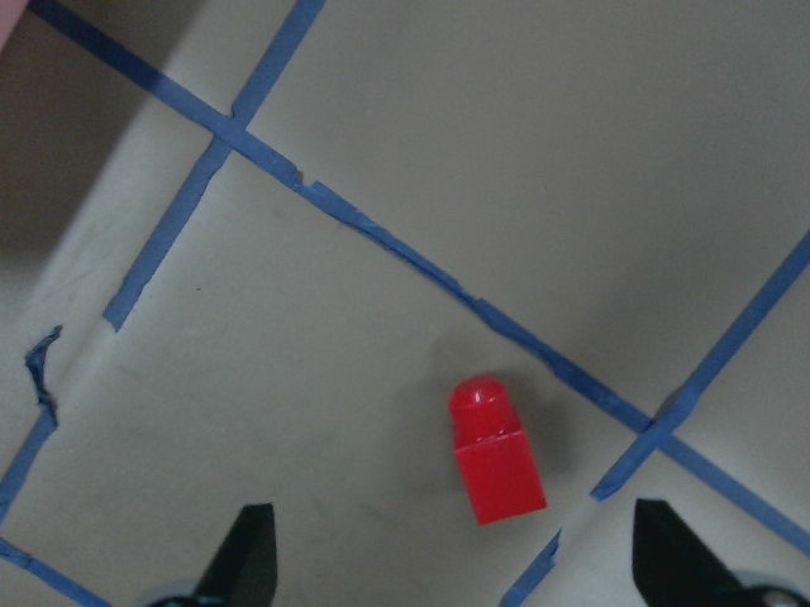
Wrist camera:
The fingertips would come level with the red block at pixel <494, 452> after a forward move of 8.5 cm.
